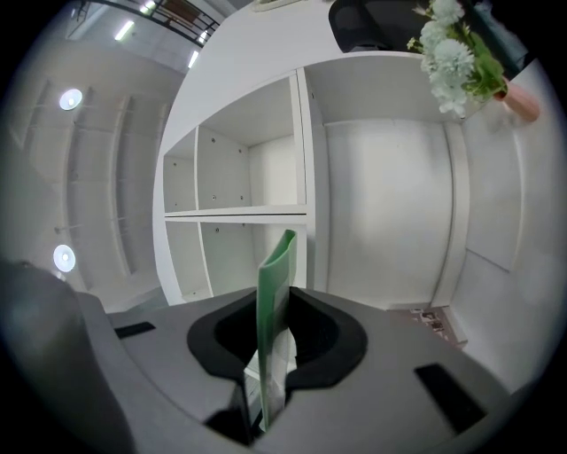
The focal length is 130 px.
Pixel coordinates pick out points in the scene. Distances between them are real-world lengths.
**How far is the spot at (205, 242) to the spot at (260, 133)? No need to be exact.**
They're about 41 cm apart.

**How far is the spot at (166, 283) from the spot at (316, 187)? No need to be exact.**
It comes to 227 cm.

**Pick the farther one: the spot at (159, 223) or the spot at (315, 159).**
My answer is the spot at (159, 223).

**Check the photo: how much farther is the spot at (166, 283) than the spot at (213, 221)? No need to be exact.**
By about 112 cm.

